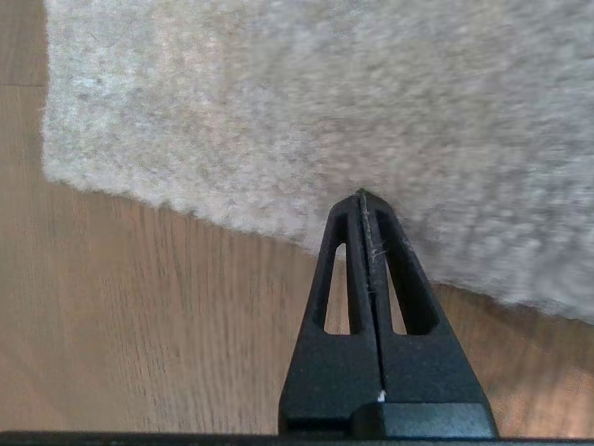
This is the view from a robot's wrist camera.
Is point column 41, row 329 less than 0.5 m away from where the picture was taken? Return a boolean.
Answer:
True
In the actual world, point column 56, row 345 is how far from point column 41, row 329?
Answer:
0.018 m.
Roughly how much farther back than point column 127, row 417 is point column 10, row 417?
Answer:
0.060 m.
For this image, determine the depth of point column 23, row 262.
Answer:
0.291 m.
